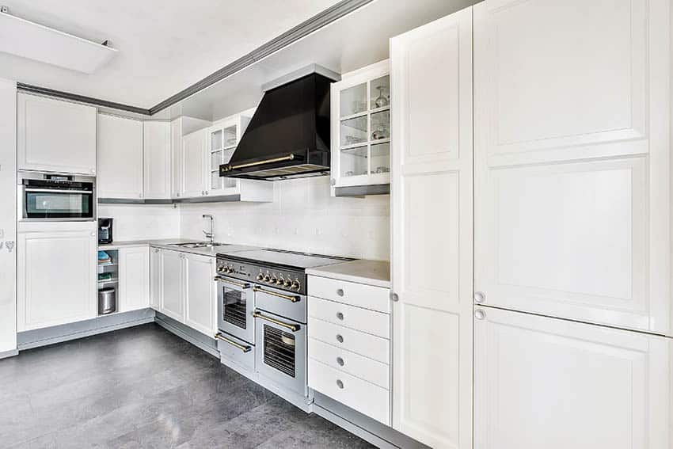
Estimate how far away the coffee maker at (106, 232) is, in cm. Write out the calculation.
Opposite edges: (105, 217), (105, 244)
Physical size ≈ 32.1 cm
Size in the image = 244 − 217 = 27 px
Focal length ≈ 350 px
Distance = focal length × physical size ÷ size in the image = 350 × 32.1 ÷ 27 = 416.1 cm
